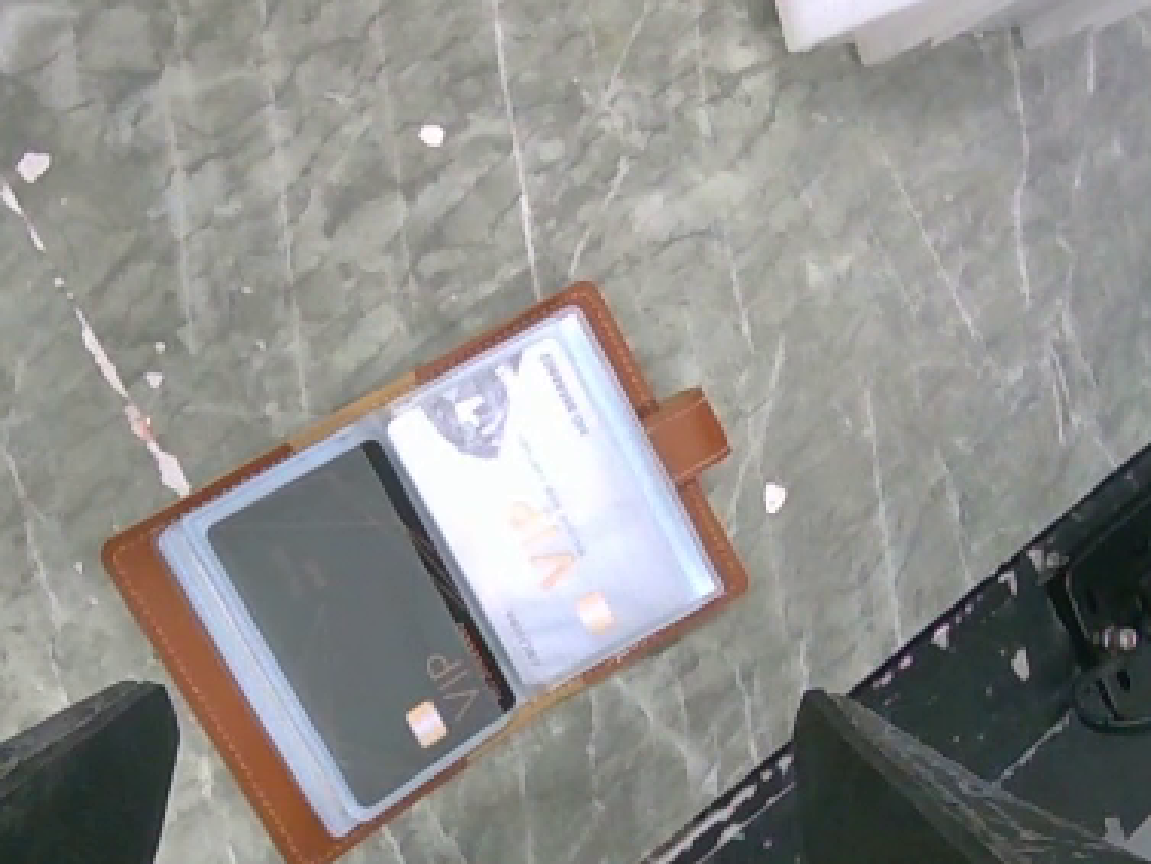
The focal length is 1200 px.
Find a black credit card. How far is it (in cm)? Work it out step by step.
Pixel: (343, 584)
Edges: (289, 484), (444, 754)
Span in pixels = √((444 − 289)² + (754 − 484)²) = 311 px
True span ≈ 8.4 cm
Depth = focal length × true span ÷ span in pixels = 1200 × 8.4 ÷ 311 = 32.4 cm
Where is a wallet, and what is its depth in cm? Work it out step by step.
Pixel: (425, 569)
Edges: (199, 715), (706, 402)
Span in pixels = √((706 − 199)² + (715 − 402)²) = 596 px
True span ≈ 16.6 cm
Depth = focal length × true span ÷ span in pixels = 1200 × 16.6 ÷ 596 = 33.4 cm
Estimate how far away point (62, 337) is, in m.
0.301
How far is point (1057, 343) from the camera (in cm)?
47.1
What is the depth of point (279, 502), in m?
0.310
